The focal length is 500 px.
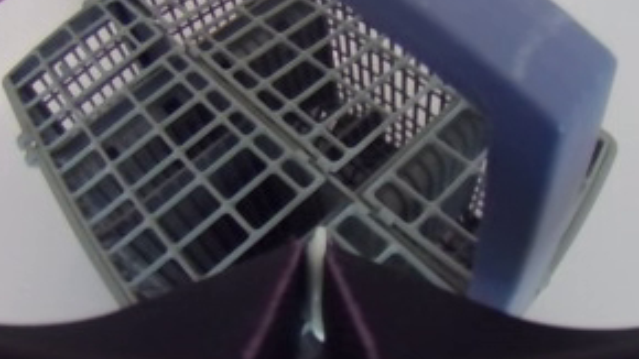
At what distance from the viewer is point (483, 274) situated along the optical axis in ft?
0.29

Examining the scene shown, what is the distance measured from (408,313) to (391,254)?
0.07 meters

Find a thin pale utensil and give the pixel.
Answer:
[318,252]

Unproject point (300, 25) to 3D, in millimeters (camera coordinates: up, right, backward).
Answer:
(61, -7, -192)

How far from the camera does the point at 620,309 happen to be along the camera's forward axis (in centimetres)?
22.6

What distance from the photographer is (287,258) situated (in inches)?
3.43

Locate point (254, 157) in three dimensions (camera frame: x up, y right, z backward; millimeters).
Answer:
(7, -21, -160)

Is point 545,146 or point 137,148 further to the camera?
point 137,148

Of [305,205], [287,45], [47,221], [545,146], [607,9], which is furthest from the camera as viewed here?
[607,9]

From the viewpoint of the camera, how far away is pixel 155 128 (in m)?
0.17

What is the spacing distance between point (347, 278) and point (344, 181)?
0.07 metres

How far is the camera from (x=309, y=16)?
194mm

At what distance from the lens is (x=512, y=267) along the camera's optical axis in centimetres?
7.9

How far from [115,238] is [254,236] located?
0.155 ft

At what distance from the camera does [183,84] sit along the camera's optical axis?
179 millimetres

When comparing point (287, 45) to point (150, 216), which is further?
point (287, 45)

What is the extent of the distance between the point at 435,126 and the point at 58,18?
41.1 centimetres

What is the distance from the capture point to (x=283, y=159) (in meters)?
0.15
